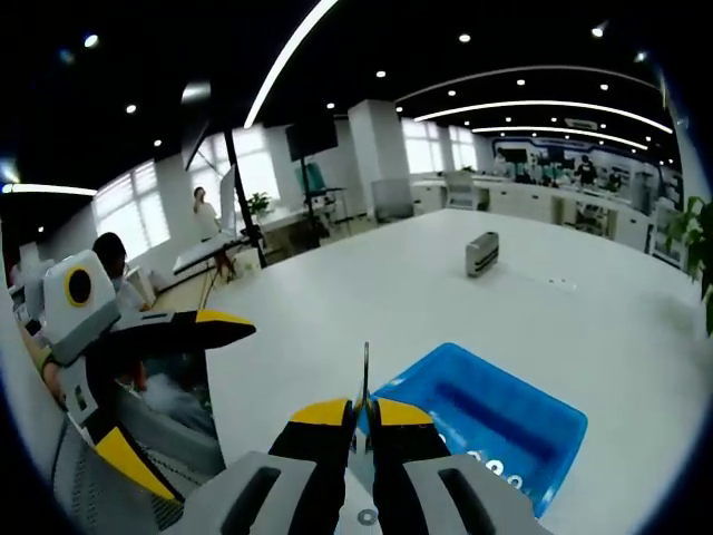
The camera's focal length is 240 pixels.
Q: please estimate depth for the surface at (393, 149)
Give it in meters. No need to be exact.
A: 3.6 m
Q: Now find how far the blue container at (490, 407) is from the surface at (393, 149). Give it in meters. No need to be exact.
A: 4.3 m
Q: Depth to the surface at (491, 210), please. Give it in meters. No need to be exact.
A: 2.3 m
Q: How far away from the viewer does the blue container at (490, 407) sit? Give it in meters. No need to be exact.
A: 0.2 m
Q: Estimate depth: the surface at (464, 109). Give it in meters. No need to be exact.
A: 3.6 m
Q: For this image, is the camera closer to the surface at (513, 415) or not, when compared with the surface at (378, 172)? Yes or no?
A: yes
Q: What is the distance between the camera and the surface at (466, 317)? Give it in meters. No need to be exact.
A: 0.3 m
